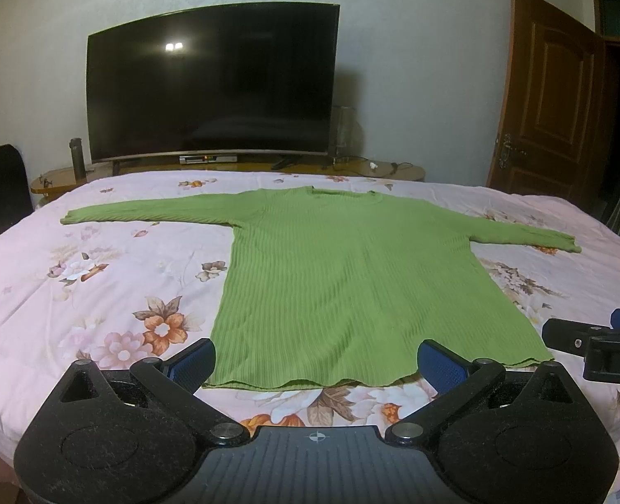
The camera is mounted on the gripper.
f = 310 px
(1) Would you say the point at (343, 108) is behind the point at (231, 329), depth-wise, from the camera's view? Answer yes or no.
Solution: Yes
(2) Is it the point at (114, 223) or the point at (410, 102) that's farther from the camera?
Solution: point at (410, 102)
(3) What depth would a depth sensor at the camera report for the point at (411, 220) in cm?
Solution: 59.2
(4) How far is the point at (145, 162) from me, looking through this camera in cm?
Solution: 124.7
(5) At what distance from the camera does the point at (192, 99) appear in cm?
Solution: 110.7
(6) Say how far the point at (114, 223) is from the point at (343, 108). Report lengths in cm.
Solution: 106.6
